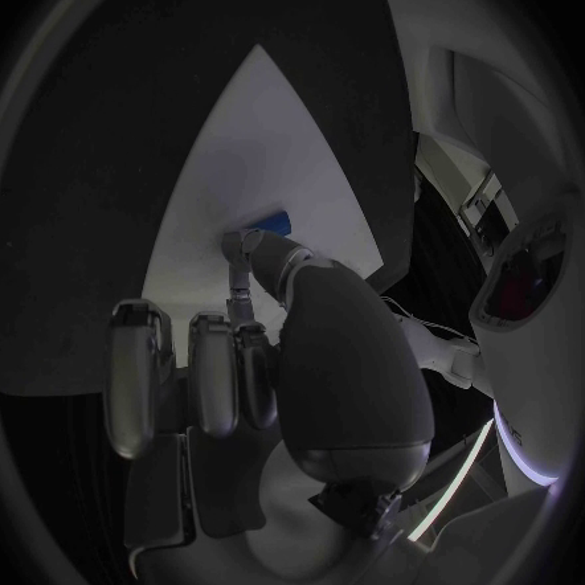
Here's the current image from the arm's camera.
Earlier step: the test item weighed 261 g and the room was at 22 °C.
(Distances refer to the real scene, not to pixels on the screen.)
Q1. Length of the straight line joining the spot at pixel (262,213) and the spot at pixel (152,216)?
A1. My estimate is 77 millimetres.

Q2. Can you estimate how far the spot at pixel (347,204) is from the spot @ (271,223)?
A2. About 81 millimetres.

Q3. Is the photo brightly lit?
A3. No, it is quite dark, especially around the edges.

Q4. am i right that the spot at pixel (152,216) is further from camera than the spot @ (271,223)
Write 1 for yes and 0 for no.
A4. 0

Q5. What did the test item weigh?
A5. 261 g.

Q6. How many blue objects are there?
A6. Just one.

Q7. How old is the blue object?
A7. Can't tell from the photo.

